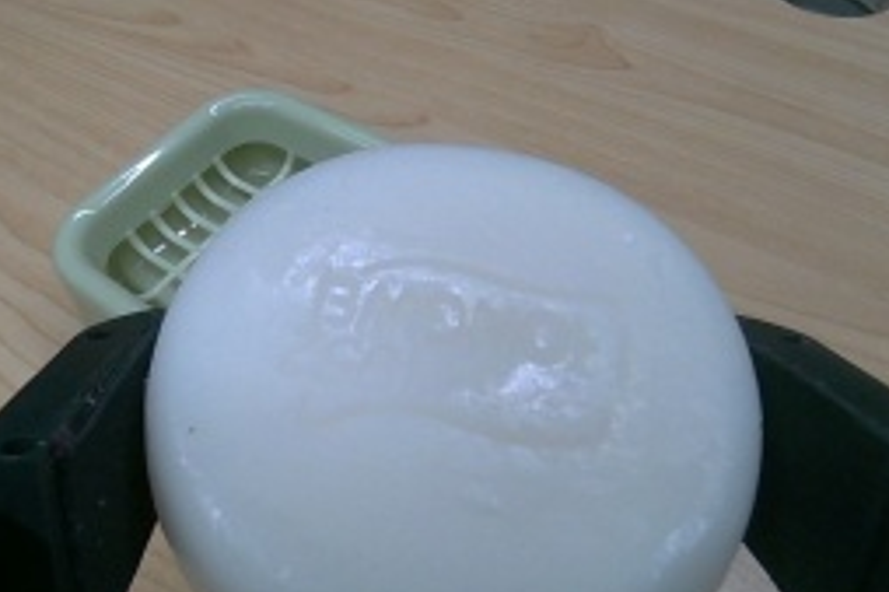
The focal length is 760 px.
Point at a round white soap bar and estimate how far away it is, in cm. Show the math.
Pixel: (456, 422)
Opposite edges: (148, 437), (757, 437)
Span in the image = 757 − 148 = 609 px
True span ≈ 6.1 cm
Distance from the camera = focal length × true span ÷ span in the image = 760 × 6.1 ÷ 609 = 7.6 cm
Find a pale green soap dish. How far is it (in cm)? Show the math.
Pixel: (138, 232)
Opposite edges: (70, 291), (314, 109)
Span in the image = √((314 − 70)² + (291 − 109)²) = 304 px
True span ≈ 8.4 cm
Distance from the camera = focal length × true span ÷ span in the image = 760 × 8.4 ÷ 304 = 21.0 cm
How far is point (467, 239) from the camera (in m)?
0.081
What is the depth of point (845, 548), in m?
0.073
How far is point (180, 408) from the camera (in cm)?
7.7
